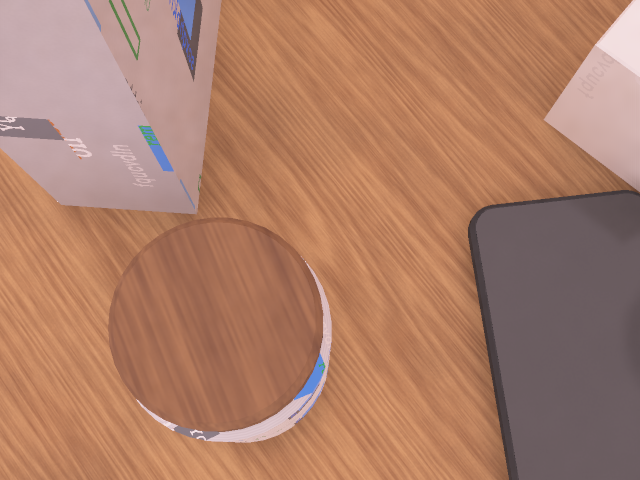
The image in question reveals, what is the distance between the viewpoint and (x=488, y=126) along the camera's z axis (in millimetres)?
325

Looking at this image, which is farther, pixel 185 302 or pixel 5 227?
pixel 5 227

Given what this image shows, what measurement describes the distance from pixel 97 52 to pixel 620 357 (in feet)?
0.698

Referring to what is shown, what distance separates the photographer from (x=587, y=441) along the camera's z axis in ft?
0.938

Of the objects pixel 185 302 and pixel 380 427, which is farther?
pixel 380 427

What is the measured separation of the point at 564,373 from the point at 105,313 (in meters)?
0.173

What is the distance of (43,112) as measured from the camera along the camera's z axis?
8.81 inches

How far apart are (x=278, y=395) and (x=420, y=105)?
0.163 meters

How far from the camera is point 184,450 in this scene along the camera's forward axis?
29.3 cm

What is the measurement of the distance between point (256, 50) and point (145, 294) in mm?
155

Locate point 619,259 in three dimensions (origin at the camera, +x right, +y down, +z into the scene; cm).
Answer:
(11.3, 0.7, 30.3)

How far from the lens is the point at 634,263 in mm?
302

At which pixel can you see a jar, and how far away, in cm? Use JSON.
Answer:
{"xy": [221, 331], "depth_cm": 20.9}

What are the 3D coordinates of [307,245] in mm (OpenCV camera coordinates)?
(-5, 2, 312)

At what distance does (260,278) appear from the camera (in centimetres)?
21.2

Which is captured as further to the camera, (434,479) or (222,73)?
(222,73)

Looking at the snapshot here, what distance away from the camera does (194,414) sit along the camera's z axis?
0.667ft

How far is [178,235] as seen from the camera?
0.706 feet
